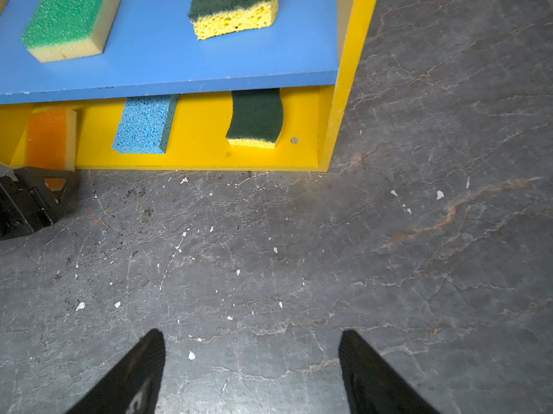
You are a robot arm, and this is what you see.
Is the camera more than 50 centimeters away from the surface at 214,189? nope
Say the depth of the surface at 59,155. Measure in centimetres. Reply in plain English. The estimated depth of the surface at 59,155 from the camera is 30.7 centimeters.
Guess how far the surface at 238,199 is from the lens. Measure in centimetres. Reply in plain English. The distance from the camera to the surface at 238,199 is 30.0 centimeters.
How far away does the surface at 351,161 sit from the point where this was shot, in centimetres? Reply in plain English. The surface at 351,161 has a depth from the camera of 30.6 centimeters.
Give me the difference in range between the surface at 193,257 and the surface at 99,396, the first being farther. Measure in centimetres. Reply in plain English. Seen from the camera, the surface at 193,257 lies further off than the surface at 99,396 by about 22.4 centimeters.
